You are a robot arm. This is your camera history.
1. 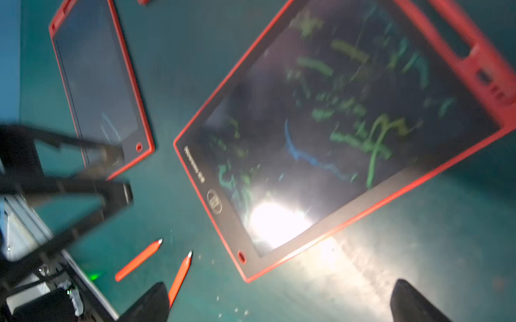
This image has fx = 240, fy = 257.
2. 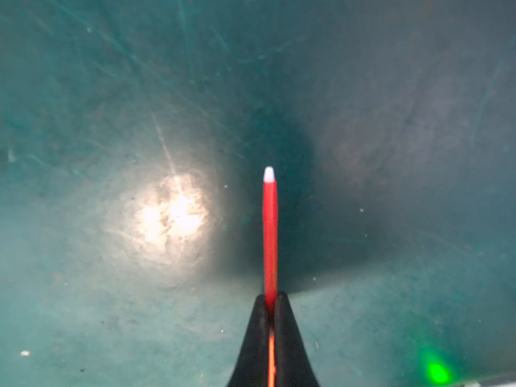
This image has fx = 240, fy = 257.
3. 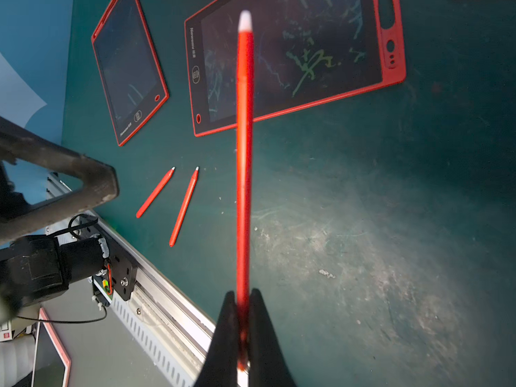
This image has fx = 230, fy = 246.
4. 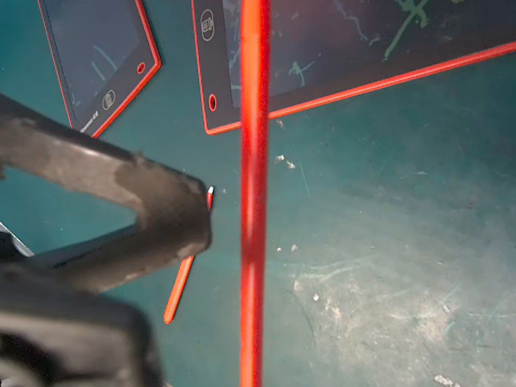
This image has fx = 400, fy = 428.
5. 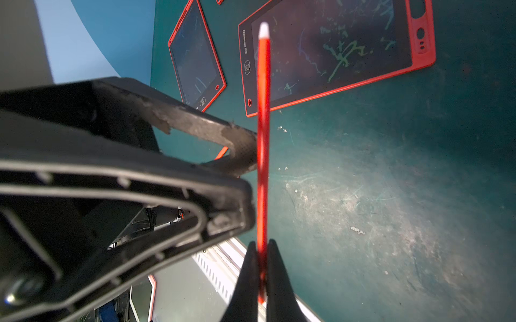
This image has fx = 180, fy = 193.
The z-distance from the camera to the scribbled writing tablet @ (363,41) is 0.186 m.
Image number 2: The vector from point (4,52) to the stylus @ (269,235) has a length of 0.094 m.
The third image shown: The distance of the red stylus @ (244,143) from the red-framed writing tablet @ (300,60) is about 0.184 m.
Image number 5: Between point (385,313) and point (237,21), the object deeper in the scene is point (237,21).
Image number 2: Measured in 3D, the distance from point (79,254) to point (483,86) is 0.153 m.
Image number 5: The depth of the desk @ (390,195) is 0.176 m.
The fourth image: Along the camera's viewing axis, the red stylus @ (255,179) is 0.073 m out.
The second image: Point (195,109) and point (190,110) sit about 0.002 m from each other.
